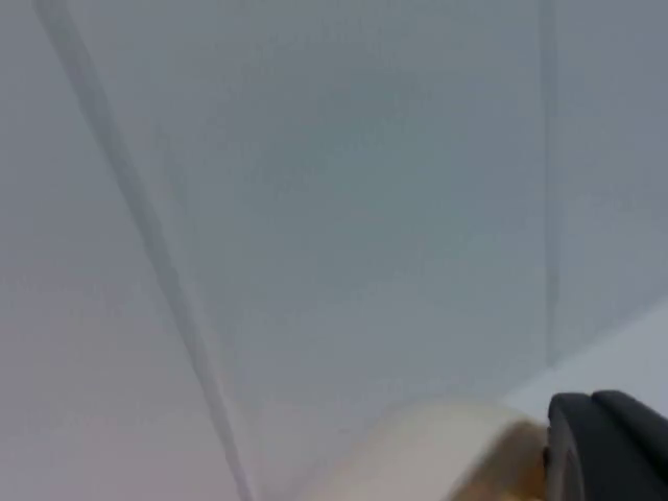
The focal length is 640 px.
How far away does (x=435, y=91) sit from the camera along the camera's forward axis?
52.6 cm

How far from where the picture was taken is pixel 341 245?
54.3 cm

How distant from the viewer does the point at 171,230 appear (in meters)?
0.452

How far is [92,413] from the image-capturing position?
0.484 meters

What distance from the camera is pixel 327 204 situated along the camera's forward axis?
517 millimetres

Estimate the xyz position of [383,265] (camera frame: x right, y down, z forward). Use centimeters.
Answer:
(4.1, 0.4, 57.8)

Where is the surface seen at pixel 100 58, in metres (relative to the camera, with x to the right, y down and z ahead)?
(-0.138, -0.118, 0.376)

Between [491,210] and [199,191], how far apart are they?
0.297 meters

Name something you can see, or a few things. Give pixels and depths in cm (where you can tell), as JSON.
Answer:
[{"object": "grey wall", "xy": [344, 188], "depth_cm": 52.0}, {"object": "box", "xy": [449, 450]}]

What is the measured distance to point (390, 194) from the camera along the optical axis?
1.797ft

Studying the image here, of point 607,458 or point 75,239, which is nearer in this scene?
point 607,458

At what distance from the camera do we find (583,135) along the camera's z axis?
0.649 meters

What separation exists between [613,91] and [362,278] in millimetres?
322

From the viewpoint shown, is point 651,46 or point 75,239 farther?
point 651,46

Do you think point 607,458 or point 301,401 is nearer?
point 607,458

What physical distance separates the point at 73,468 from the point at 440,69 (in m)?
0.425

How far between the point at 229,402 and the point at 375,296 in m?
0.160

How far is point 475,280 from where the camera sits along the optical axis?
0.655 metres
